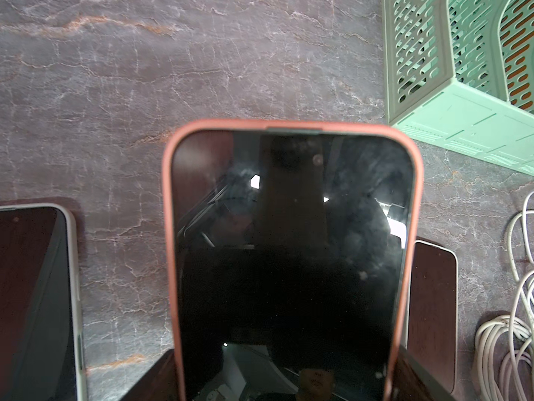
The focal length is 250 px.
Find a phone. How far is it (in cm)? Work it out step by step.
Position in the image: (248, 250)
Endpoints: (169, 280), (408, 280)
Apparent size = 408 - 169 = 239 px
Physical size: about 7.7 cm
Depth = focal length * physical size / apparent size = 250 * 7.7 / 239 = 8.1 cm
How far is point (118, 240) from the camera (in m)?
0.196
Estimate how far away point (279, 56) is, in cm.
28.3
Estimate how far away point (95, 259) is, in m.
0.189
